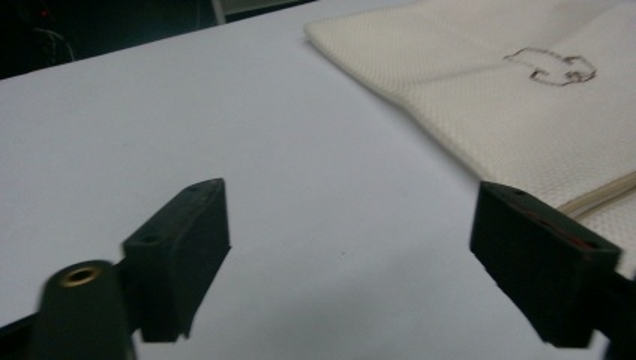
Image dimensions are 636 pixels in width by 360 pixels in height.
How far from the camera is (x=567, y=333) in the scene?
6.7 cm

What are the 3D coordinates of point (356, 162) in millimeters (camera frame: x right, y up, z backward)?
(27, 11, -222)

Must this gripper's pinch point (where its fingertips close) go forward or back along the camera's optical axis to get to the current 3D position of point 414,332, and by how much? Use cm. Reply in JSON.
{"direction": "forward", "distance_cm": 3.3}

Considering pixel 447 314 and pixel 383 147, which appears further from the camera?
pixel 383 147

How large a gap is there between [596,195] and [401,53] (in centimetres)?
20.5

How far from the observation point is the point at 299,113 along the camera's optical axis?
0.858 feet

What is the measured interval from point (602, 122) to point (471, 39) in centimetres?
15.3

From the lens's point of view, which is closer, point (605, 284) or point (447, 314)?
point (605, 284)

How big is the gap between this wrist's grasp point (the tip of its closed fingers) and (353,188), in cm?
9.5

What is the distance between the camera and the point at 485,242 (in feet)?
0.30

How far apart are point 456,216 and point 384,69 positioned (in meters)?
0.17

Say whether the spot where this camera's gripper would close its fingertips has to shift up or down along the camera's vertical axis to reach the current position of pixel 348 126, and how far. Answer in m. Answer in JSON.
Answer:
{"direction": "up", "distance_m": 0.047}

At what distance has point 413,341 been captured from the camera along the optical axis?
0.14 m

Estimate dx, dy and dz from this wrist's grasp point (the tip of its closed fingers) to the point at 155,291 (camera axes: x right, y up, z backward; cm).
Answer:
(-4.3, -1.6, 4.7)

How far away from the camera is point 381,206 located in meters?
0.20

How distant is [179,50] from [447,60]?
0.28 m

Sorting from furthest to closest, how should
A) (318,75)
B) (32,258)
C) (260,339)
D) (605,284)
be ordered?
(318,75) > (32,258) > (260,339) > (605,284)

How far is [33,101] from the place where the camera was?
0.951 ft

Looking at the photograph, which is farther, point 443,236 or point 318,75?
point 318,75

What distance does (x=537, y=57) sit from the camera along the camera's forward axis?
11.97 inches

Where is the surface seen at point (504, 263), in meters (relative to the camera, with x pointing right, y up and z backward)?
(0.049, -0.022, -0.083)

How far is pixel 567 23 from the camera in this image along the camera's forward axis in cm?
35.6

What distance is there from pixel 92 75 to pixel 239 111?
6.83 inches

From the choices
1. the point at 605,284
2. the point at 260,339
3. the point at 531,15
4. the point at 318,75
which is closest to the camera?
the point at 605,284

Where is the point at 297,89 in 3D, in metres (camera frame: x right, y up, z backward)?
(-0.016, 0.079, -0.285)

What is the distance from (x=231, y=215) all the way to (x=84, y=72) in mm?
257

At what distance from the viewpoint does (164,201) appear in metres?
0.20
